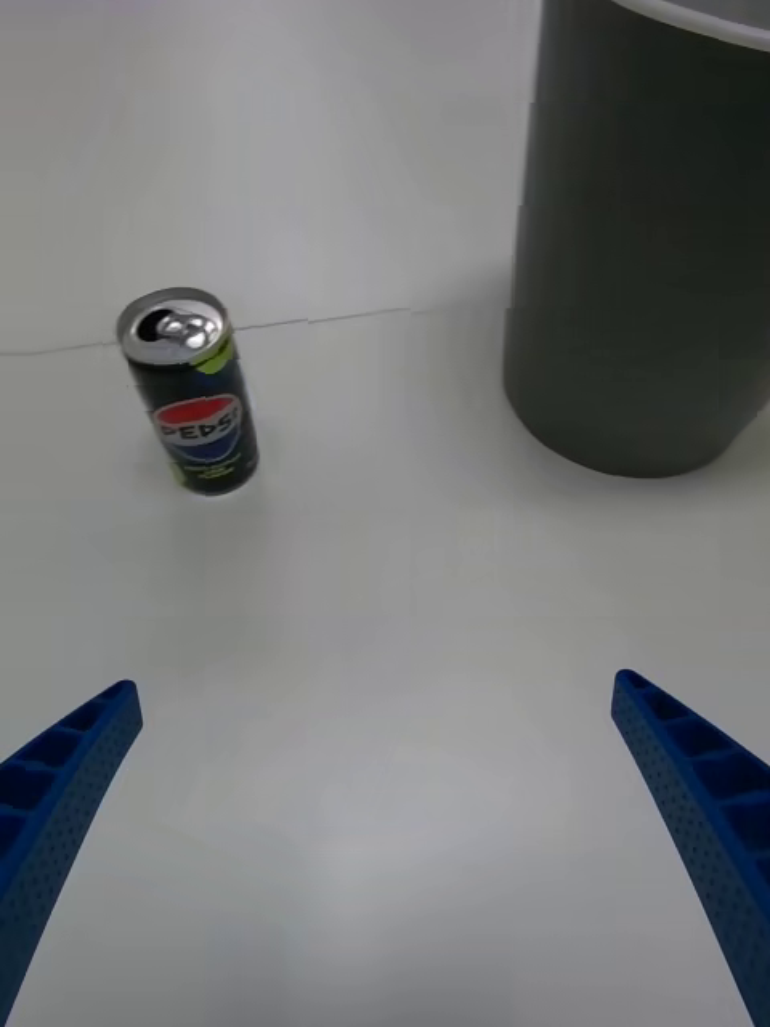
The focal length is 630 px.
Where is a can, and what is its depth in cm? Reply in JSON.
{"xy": [185, 361], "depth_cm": 28.3}
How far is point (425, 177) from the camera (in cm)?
55.4
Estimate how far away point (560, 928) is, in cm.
25.8
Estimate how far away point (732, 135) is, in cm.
20.7
